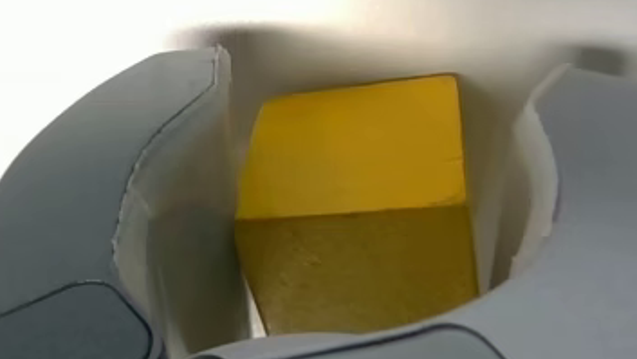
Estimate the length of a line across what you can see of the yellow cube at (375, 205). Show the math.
True size ~ 3.7 cm
Opposite edges: (238, 219), (466, 197)
Size in pixels = sqrt((466 - 238)**2 + (219 - 197)**2) = 229 px
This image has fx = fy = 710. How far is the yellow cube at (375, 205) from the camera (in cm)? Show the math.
Distance from the camera = focal length * true size / size in pixels = 710 * 3.7 / 229 = 11.5 cm
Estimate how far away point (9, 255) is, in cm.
8.1
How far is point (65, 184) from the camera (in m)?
0.090
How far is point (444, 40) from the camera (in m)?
0.140
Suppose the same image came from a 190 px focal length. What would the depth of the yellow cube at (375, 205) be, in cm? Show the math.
Distance from the camera = focal length * true size / size in pixels = 190 * 3.7 / 229 = 3.1 cm
